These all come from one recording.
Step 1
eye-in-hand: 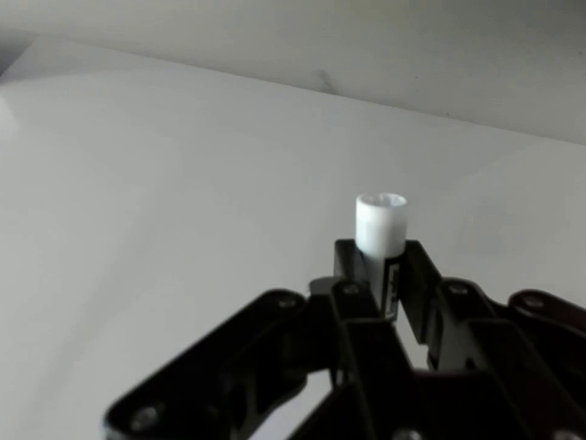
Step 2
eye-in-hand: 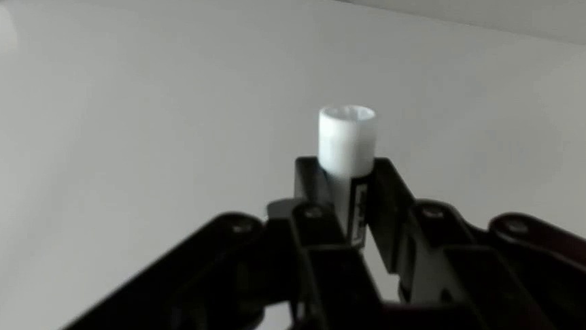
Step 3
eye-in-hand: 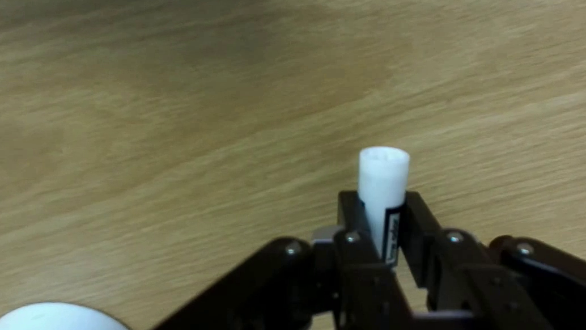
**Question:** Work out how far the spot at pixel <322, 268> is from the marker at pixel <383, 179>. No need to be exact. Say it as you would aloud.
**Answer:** Four centimetres

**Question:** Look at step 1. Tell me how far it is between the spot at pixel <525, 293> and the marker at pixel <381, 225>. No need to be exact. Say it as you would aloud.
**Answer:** Five centimetres

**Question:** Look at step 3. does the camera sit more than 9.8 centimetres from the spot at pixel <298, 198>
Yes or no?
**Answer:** Yes

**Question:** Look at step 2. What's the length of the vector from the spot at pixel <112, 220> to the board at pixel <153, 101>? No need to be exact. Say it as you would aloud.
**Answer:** Nine centimetres

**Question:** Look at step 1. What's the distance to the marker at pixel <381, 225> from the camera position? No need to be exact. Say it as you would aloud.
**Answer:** Fifteen centimetres

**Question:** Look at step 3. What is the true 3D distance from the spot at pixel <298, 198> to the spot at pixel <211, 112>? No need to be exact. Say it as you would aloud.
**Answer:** Six centimetres

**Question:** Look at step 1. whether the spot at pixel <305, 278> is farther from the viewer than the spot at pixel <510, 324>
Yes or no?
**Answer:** Yes

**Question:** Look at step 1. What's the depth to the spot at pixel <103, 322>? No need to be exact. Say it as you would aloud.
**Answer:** Twenty-four centimetres

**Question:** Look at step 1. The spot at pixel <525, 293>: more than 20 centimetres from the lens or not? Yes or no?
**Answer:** No

